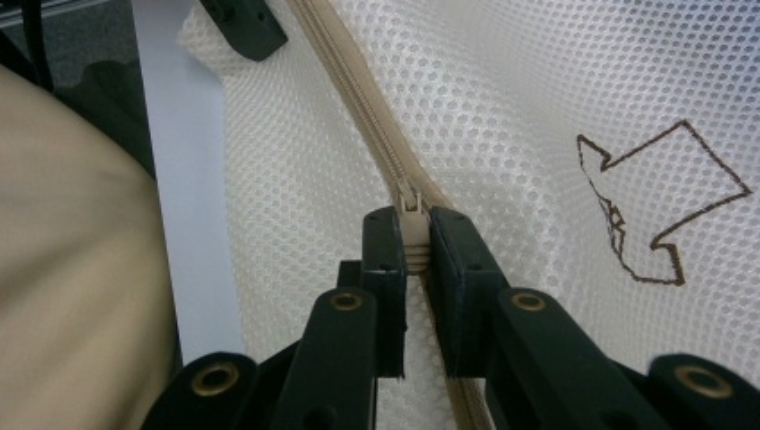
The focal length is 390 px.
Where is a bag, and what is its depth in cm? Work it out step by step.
Position in the image: (552, 117)
Opposite edges: (228, 192), (751, 192)
Size in the image = 751 - 228 = 523 px
Physical size ~ 19.1 cm
Distance = focal length * physical size / size in the image = 390 * 19.1 / 523 = 14.2 cm
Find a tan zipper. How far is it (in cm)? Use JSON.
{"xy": [413, 187], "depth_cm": 9.8}
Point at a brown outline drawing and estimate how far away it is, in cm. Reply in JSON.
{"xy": [655, 246], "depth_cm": 14.0}
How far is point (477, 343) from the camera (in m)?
0.075
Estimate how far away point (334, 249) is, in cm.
11.4
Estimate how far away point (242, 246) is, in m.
0.143
